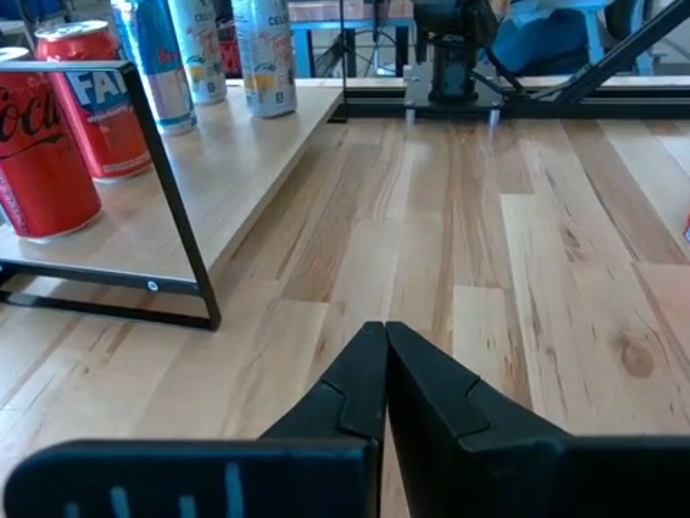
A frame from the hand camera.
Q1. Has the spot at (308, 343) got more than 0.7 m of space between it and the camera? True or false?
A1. false

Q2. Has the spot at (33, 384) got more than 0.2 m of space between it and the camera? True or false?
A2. true

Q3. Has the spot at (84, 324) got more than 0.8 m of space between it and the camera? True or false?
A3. false

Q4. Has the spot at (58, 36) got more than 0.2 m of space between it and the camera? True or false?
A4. true

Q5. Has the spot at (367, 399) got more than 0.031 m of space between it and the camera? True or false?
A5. true

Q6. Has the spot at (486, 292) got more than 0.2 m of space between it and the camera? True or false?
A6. true

